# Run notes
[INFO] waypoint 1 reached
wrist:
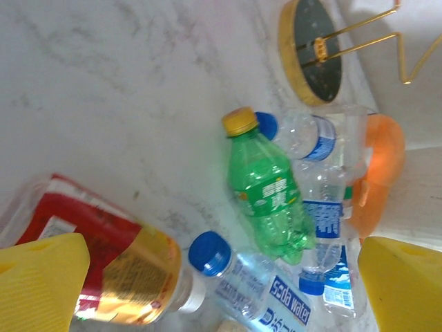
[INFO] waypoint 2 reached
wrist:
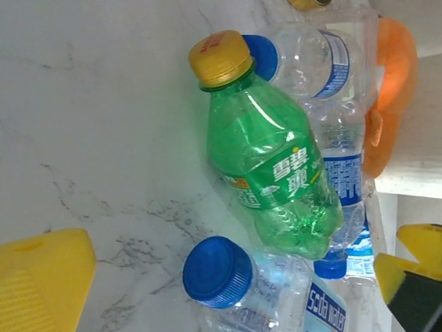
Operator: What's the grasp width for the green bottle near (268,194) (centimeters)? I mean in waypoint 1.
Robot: Approximately 5.6 cm.
